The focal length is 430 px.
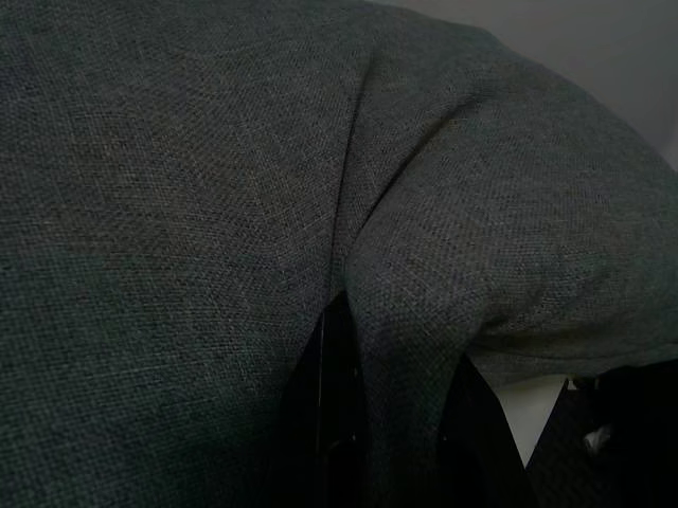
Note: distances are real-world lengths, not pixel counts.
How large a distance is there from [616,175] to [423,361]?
83 mm

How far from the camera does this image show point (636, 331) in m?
0.117

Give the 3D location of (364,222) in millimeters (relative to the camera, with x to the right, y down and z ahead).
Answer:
(6, -7, 104)

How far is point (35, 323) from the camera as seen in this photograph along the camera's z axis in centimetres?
6.9

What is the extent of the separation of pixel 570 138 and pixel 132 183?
0.111 m

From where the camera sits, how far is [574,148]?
115 mm

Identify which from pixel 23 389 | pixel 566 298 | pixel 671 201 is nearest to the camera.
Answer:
pixel 23 389

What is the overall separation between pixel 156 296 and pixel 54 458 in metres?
0.029

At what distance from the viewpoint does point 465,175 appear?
0.314 ft

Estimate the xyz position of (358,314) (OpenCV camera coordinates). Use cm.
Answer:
(0.3, 1.2, 7.8)

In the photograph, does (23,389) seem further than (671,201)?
No

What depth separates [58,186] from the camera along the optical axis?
0.078 metres

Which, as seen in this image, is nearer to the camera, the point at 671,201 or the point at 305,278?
the point at 305,278

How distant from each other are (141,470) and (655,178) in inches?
5.71

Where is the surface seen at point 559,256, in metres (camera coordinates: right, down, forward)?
(0.044, 0.001, 0.086)

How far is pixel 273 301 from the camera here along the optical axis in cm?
9.1

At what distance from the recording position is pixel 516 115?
0.388 feet

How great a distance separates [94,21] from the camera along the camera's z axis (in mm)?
93

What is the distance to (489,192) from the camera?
9.0cm

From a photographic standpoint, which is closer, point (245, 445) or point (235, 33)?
point (245, 445)

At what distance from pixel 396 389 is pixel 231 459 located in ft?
0.110

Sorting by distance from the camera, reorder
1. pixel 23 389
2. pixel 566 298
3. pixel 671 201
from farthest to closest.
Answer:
pixel 671 201, pixel 566 298, pixel 23 389
